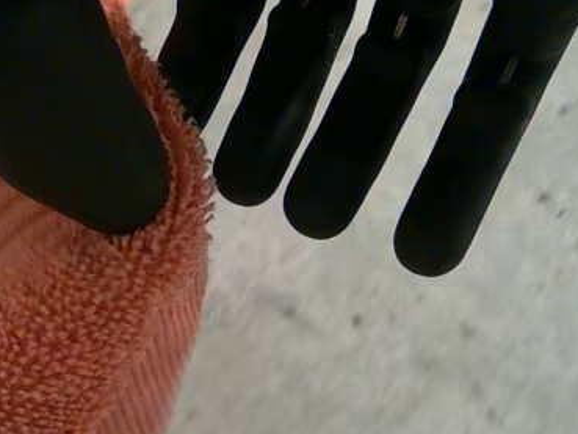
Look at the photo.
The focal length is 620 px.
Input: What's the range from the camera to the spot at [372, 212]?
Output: It's 62.3cm away.
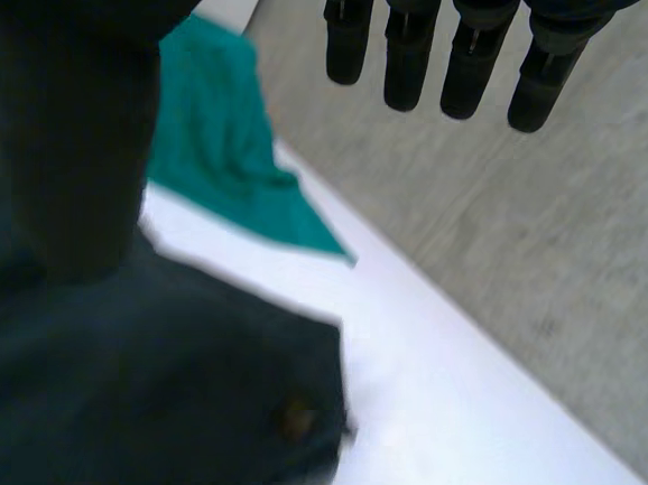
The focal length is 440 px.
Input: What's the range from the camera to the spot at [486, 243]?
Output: It's 66.5cm away.
